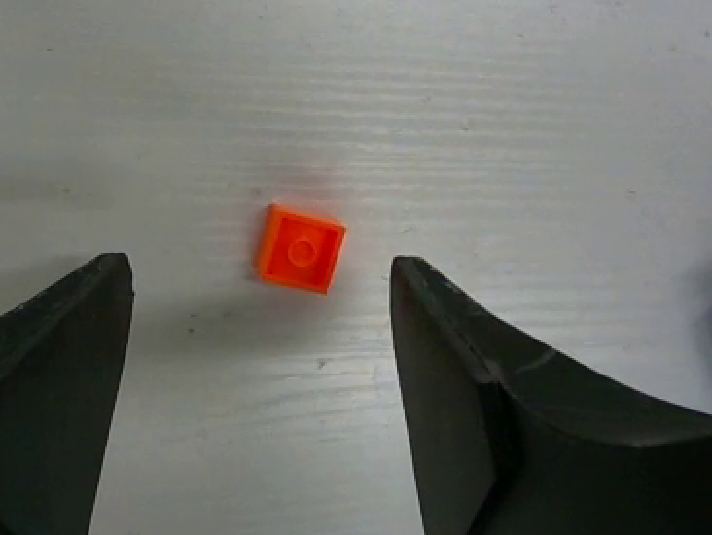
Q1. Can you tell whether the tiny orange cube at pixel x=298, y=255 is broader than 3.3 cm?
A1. no

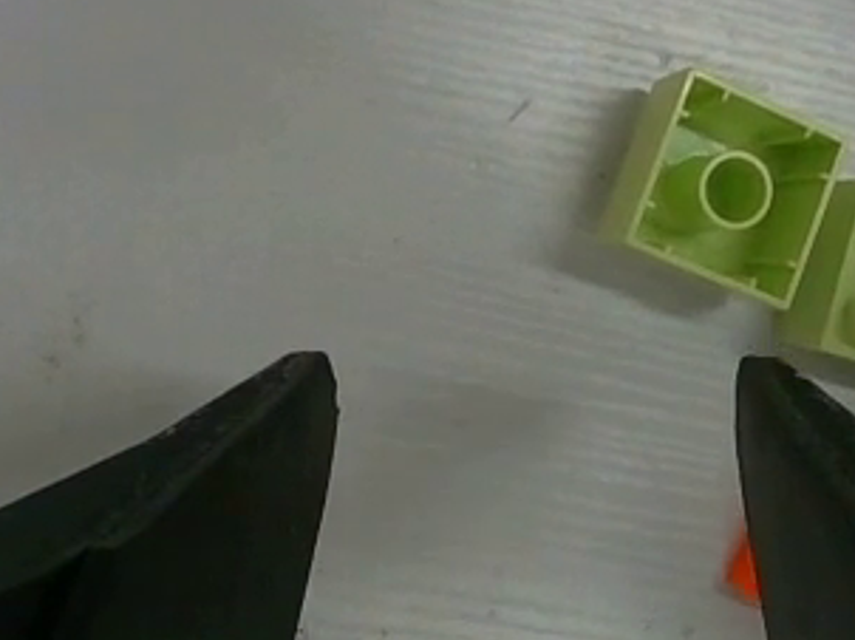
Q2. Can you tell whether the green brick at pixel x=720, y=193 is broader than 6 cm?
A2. no

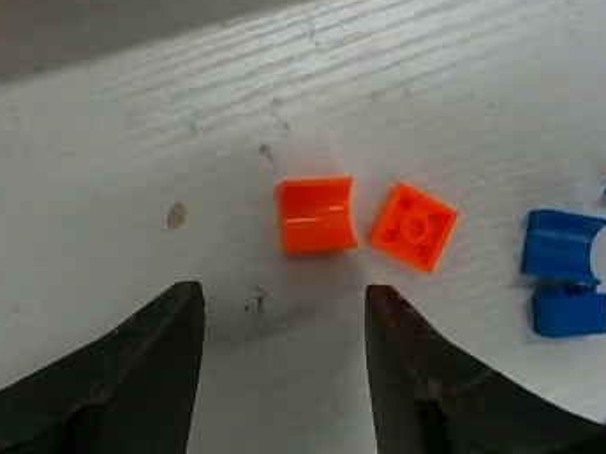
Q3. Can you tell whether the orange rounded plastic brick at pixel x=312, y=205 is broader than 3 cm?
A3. no

